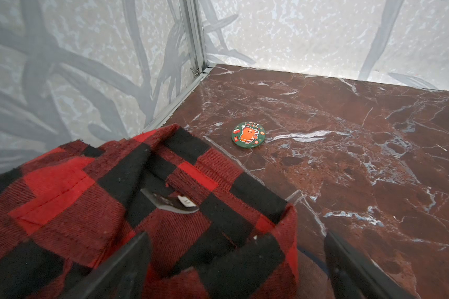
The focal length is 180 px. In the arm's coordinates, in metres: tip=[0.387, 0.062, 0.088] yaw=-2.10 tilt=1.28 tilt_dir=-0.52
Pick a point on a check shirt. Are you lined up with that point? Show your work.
Check shirt: pixel (96, 202)
Going straight down, the gripper lands at: (239, 279)
Offset right in the image ≈ -0.089 m
Offset up in the image ≈ 0.025 m
Image right, in the arm's axes = (cos(yaw), sin(yaw)) = (cos(-2.10), sin(-2.10)) = (-0.505, -0.863)
Image up, in the arm's axes = (-sin(yaw), cos(yaw)) = (0.863, -0.505)
Move = offset right * image right + offset up * image up = -0.089 * (-0.505, -0.863) + 0.025 * (0.863, -0.505) = (0.067, 0.064) m
Target = tip + move = (0.387, 0.062) + (0.067, 0.064) = (0.454, 0.126) m
Length of the move = sqrt(0.067^2 + 0.064^2) = 0.093 m
Lined up (within 0.02 m)? 0.093 >= 0.02, so no
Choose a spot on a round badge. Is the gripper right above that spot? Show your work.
Round badge: pixel (248, 136)
Going straight down, the gripper lands at: (239, 279)
Offset right in the image ≈ 0.016 m
Offset up in the image ≈ 0.155 m
Image right, in the arm's axes = (cos(yaw), sin(yaw)) = (cos(-2.10), sin(-2.10)) = (-0.505, -0.863)
Image up, in the arm's axes = (-sin(yaw), cos(yaw)) = (0.863, -0.505)
Move = offset right * image right + offset up * image up = 0.016 * (-0.505, -0.863) + 0.155 * (0.863, -0.505) = (0.126, -0.092) m
Target = tip + move = (0.387, 0.062) + (0.126, -0.092) = (0.513, -0.030) m
Length of the move = sqrt(0.126^2 + (-0.092)^2) = 0.156 m
Lined up (within 0.02 m)? 0.156 >= 0.02, so no
